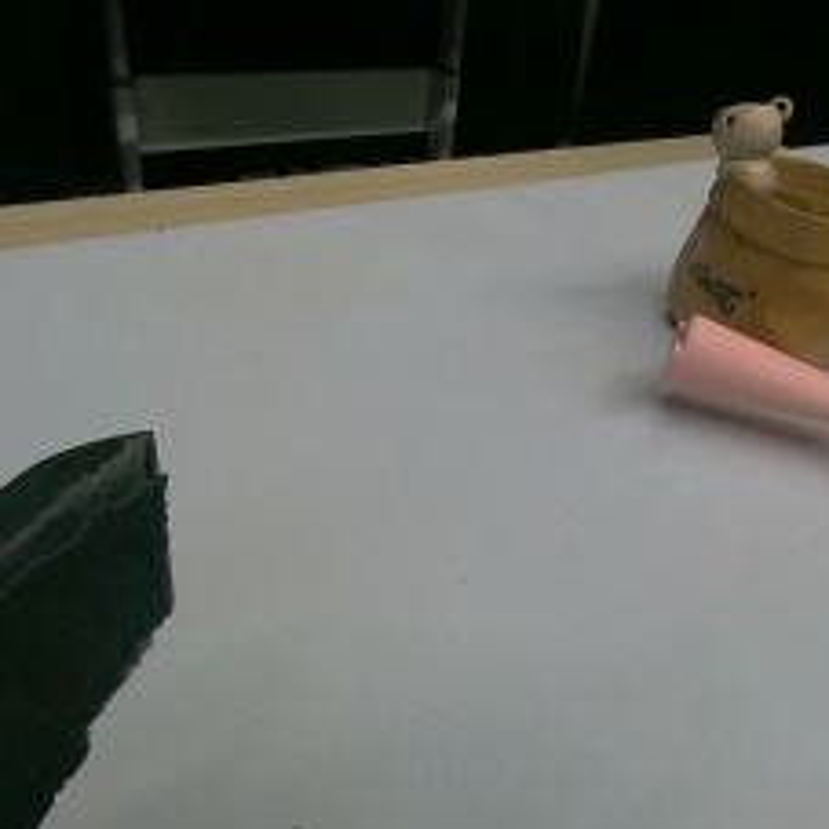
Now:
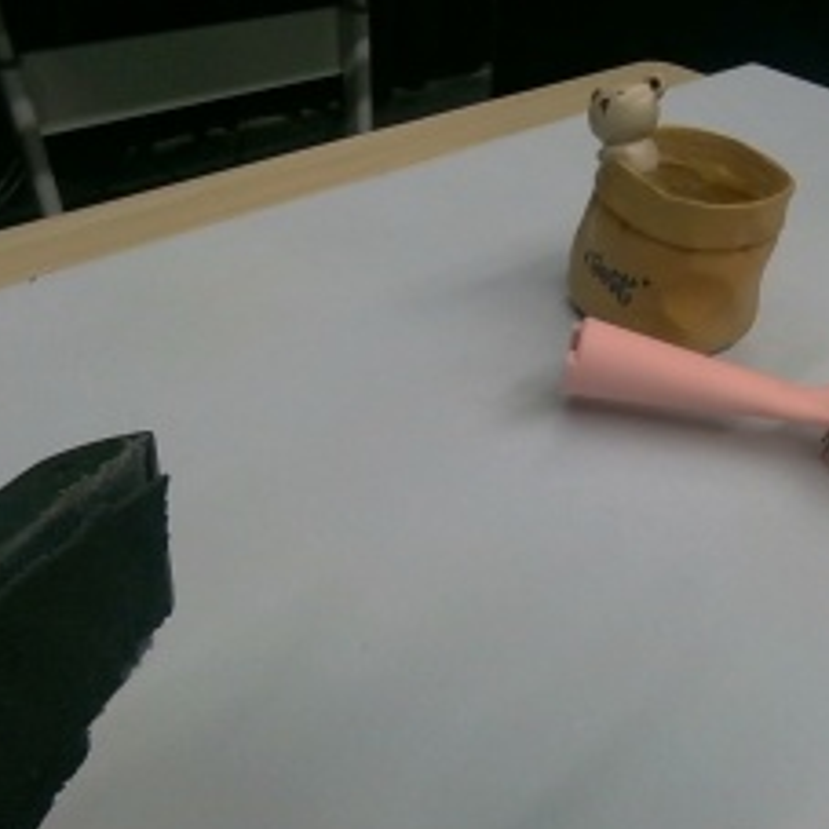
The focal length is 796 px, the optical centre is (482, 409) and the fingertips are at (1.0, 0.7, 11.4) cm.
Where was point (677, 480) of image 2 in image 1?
[771, 482]
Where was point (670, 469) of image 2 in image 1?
[763, 471]
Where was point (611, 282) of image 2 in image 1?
[716, 293]
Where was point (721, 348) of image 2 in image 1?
[820, 367]
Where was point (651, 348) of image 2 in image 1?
[758, 351]
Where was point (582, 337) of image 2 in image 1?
[690, 332]
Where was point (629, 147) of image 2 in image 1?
[750, 164]
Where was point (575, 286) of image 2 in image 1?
[674, 301]
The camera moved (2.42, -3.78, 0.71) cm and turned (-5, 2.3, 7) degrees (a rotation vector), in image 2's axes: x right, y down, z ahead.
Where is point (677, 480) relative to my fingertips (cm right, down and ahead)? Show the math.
Same point in image 1: (771, 482)
Lens distortion: small
With the camera's turn undone = (771, 482) rotated by (5, -2.3, -7) degrees = (737, 379)
Shift in y = 379 - 480 = -101 px
Pixels from centre = 379 - 409 = -30 px
Depth = (focal length * move down - pixels from centre * move ahead) / shift = (796 * (-3.78) - (-30) * 0.71) / (-101) = (-3008.88 - (-21.3)) / (-101) = -2987.58 / (-101) = 29.6 cm
Right of the camera = (x - centre x) * depth / focal length = (677 - 482) * 29.6 / 796 = 7.3 cm
Down from the camera = (y - centre y) * depth / focal length = (480 - 409) * 29.6 / 796 = 2.6 cm
From the fingertips = (right, down, depth) - fingertips = (7.3, 2.6, 29.6) - (1.0, 0.7, 11.4) = (6.3, 1.9, 18.2) cm
Would the fingertips close on that exact spot? no
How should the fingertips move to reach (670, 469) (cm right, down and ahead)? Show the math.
Same point in image 1: (763, 471)
Lens distortion: small
With the camera's turn undone = (763, 471) rotated by (5, -2.3, -7) degrees = (728, 369)
Shift in y = 369 - 469 = -100 px
Pixels from centre = 369 - 409 = -40 px
Depth = (focal length * move down - pixels from centre * move ahead) / shift = (796 * (-3.78) - (-40) * 0.71) / (-100) = (-3008.88 - (-28.4)) / (-100) = -2980.48 / (-100) = 29.8 cm
Right of the camera = (x - centre x) * depth / focal length = (670 - 482) * 29.8 / 796 = 7.0 cm
Down from the camera = (y - centre y) * depth / focal length = (469 - 409) * 29.8 / 796 = 2.2 cm
From the fingertips = (right, down, depth) - fingertips = (7.0, 2.2, 29.8) - (1.0, 0.7, 11.4) = (6.0, 1.5, 18.4) cm
Would the fingertips close on that exact spot? no
